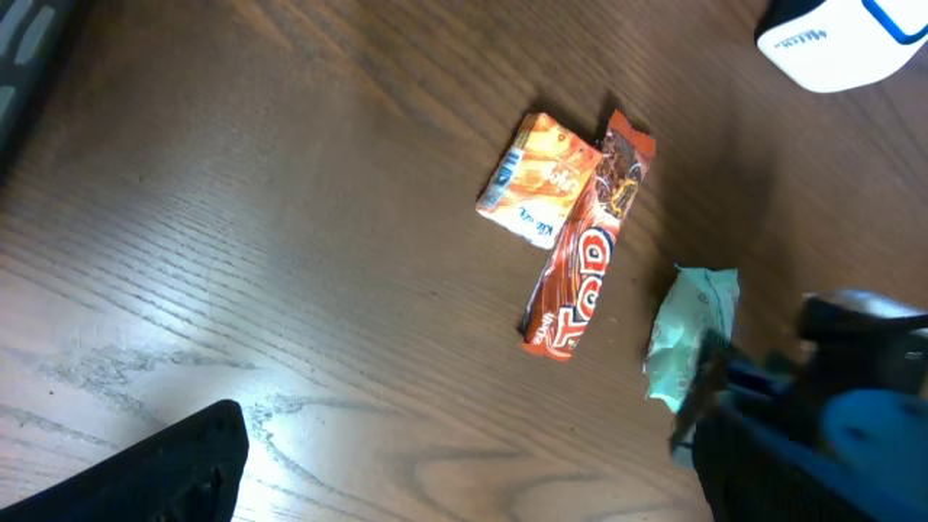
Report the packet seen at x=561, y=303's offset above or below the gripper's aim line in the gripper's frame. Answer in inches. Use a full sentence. The gripper's vertical error to the packet seen at x=561, y=303, expressed in its own frame, is 3.9 inches down.
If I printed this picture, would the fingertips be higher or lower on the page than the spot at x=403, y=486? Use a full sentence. The fingertips are higher in the picture.
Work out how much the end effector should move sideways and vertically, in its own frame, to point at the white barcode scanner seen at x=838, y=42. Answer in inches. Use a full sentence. The in-plane displacement from the gripper axis to the white barcode scanner seen at x=838, y=42 amounts to 9.8 inches to the right and 2.6 inches up.
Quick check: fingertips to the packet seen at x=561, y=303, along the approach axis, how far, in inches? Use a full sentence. The along-axis distance from the fingertips to the packet seen at x=561, y=303 works out to 8.5 inches.
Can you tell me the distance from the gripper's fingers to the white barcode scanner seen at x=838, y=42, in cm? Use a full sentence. The gap between the jaw tips and the white barcode scanner seen at x=838, y=42 is about 37.7 centimetres.
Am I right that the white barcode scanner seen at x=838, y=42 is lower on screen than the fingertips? No.
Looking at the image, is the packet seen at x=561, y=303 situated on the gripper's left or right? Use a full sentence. To bring the tool in line with the packet seen at x=561, y=303, nudge it right.
